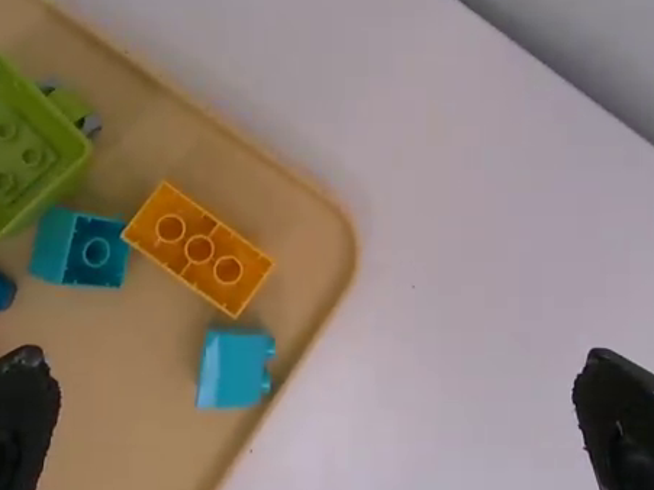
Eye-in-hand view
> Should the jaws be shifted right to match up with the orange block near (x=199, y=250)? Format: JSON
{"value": false}
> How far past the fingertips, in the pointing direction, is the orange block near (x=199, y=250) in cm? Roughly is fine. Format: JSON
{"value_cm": 15}
